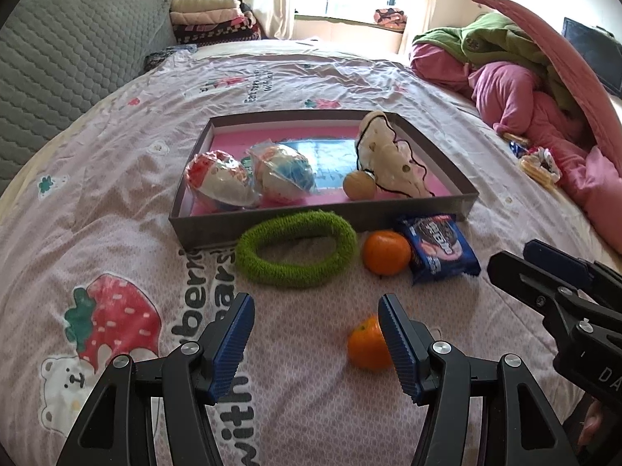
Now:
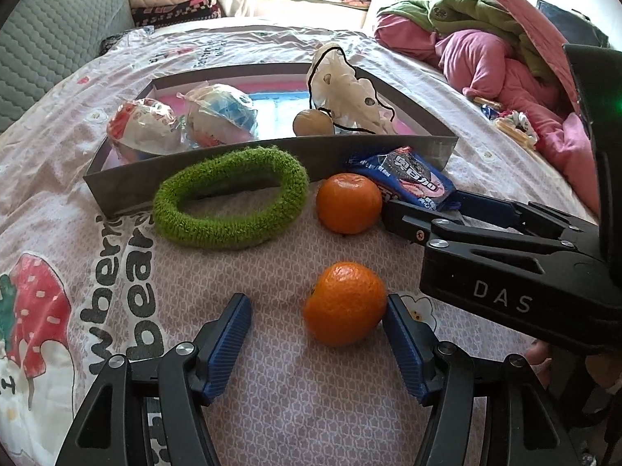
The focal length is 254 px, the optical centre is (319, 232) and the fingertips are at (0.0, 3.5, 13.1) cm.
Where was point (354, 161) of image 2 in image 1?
[391, 219]
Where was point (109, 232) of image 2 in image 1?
[193, 265]
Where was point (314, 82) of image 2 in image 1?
[361, 146]
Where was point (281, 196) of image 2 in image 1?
[337, 251]
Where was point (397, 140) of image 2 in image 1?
[427, 202]
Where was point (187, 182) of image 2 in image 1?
[264, 235]
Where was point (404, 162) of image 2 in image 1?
[435, 227]
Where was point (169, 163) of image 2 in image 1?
[247, 216]
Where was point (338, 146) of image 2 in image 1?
[380, 208]
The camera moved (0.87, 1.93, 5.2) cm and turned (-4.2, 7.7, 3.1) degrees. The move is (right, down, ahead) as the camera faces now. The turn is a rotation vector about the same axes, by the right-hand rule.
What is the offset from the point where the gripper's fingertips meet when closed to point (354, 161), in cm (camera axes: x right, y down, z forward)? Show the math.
In image 1: (391, 219)
Lens distortion: small
With the camera's turn undone = (391, 219) rotated by (4.2, -7.7, -3.1) degrees = (354, 198)
Shift in y = 198 - 161 = 37 px
Pixels from centre = 198 - 232 = -34 px
Depth = (focal length · move down - pixels from centre · move ahead) / shift = (254 · 1.93 - (-34) · 5.2) / 37 = (490.22 - (-176.8)) / 37 = 667.02 / 37 = 18.0 cm
Right of the camera ≈ 2.6 cm
Down from the camera ≈ -5.2 cm
From the fingertips = (right, down, depth) - fingertips = (2.6, -5.2, 18.0) - (0.0, 3.5, 13.1) = (2.6, -8.7, 4.9) cm
Between the fingers? no
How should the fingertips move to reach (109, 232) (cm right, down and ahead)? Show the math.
In image 1: (193, 265)
Lens distortion: too large to triangulate
Estimated depth ≈ 12.0 cm
Right of the camera ≈ -13.3 cm
Down from the camera ≈ 0.0 cm
From the fingertips = (right, down, depth) - fingertips = (-13.3, 0.0, 12.0) - (0.0, 3.5, 13.1) = (-13.3, -3.5, -1.1) cm
Between the fingers? no
